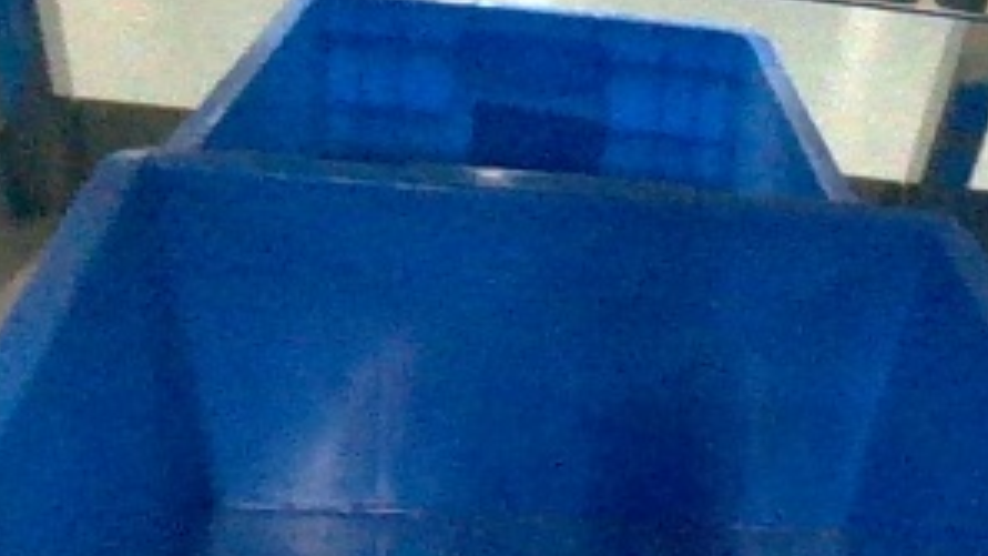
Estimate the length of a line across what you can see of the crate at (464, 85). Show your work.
Actual span: about 32.5 cm
Endpoints: (237, 68), (807, 113)
Span in pixels = sqrt((807 - 237)^2 + (113 - 68)^2) = 572 px
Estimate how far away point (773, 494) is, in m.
0.659
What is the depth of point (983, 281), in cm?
55.3
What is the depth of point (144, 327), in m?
0.545
